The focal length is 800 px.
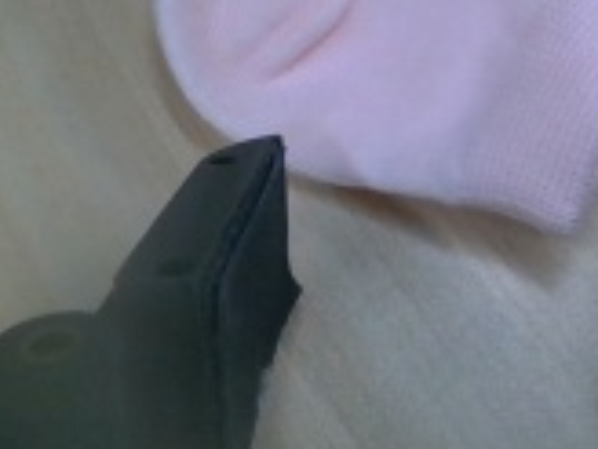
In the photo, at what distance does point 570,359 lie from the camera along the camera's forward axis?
0.344 ft

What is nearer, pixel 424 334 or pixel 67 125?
pixel 424 334

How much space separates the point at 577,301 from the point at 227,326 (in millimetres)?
57

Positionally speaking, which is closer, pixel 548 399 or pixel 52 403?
pixel 52 403

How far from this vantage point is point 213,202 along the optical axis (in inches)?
3.11

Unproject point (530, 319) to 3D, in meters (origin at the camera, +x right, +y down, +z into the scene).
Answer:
(0.032, 0.013, 0.107)

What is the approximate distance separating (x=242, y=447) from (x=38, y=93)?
0.078 m

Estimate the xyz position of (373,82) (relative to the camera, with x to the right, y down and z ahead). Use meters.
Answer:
(0.012, -0.022, 0.123)

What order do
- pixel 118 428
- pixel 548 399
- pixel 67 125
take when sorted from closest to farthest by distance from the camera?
1. pixel 118 428
2. pixel 548 399
3. pixel 67 125

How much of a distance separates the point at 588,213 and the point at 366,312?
3.5cm

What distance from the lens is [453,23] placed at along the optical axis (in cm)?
12.3

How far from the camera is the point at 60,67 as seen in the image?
0.440 feet

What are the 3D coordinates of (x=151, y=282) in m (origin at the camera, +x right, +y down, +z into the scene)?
(-0.012, 0.005, 0.068)

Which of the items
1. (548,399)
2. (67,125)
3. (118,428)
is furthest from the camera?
(67,125)

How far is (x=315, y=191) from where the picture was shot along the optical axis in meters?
0.119

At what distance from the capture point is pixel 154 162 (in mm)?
125

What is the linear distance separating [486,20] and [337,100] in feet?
0.089

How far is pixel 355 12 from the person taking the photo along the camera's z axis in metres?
0.128

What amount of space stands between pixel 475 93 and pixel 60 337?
2.91 inches

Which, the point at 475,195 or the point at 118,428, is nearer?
the point at 118,428

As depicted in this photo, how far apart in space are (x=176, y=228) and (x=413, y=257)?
0.046m

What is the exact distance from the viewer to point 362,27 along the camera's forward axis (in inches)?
4.99

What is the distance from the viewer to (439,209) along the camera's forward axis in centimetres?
11.5
